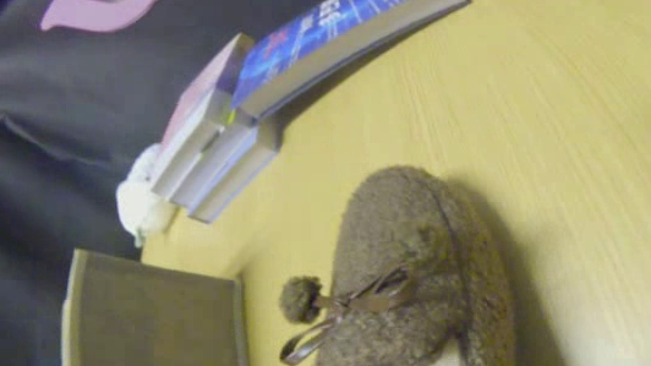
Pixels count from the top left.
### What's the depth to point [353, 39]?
38.5 cm

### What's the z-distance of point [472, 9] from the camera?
33.3 cm

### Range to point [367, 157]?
32.5 cm

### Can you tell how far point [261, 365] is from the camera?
32.0 cm

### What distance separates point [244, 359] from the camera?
33.2 cm

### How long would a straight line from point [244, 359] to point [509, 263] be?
26.3 cm

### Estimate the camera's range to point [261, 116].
44.5 cm

